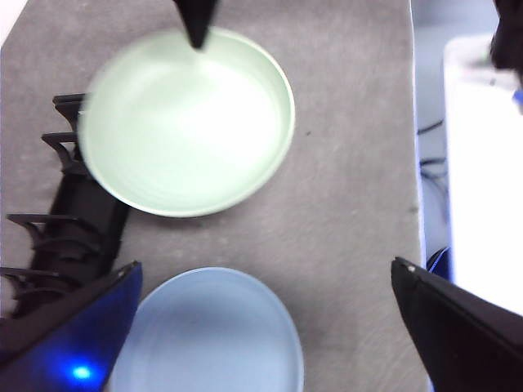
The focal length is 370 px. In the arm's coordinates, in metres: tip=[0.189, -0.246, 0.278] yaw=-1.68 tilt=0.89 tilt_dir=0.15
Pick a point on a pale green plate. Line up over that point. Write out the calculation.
Pale green plate: pixel (185, 130)
Where the gripper would land: (354, 350)
Error right in the image ≈ -0.132 m
Error up in the image ≈ 0.203 m
Image right, in the arm's axes = (cos(yaw), sin(yaw)) = (cos(-1.68), sin(-1.68)) = (-0.109, -0.994)
Image up, in the arm's axes = (-sin(yaw), cos(yaw)) = (0.994, -0.109)
Move = error right × image right + error up × image up = -0.132 × (-0.109, -0.994) + 0.203 × (0.994, -0.109) = (0.216, 0.109) m
Target = tip + move = (0.189, -0.246) + (0.216, 0.109) = (0.405, -0.137) m
Length of the move = √(0.216² + 0.109²) = 0.242 m
Lined up to begin with (within 0.02 m)? 0.242 ≥ 0.02, so no
